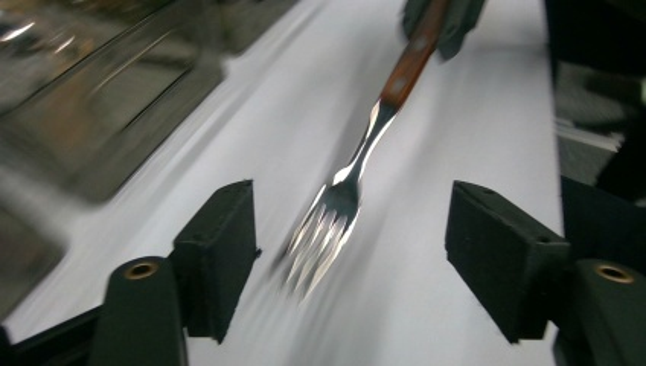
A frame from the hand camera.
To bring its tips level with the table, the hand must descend 78 millimeters.
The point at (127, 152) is 18 millimeters above the table.
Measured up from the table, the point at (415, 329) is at 0 millimeters.
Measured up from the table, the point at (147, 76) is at 47 millimeters.
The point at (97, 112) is 51 millimeters above the table.
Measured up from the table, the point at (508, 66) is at 0 millimeters.
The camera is 174 millimeters above the table.
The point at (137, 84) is 48 millimeters above the table.
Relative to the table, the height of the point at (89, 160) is 32 millimeters.
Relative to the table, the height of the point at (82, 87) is 67 millimeters.
